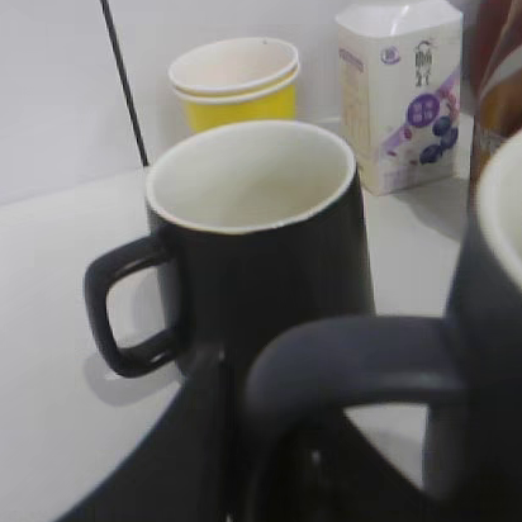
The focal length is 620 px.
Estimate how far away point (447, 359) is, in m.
0.078
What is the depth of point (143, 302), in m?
0.311
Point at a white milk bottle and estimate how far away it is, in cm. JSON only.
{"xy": [402, 71], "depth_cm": 33.1}
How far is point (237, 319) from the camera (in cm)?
22.0
